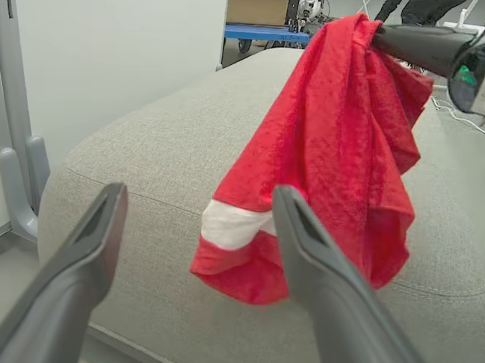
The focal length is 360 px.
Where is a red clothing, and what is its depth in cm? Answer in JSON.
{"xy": [332, 148], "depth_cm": 24.6}
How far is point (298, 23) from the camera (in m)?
2.029
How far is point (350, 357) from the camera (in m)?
0.062
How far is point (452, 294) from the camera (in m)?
0.319
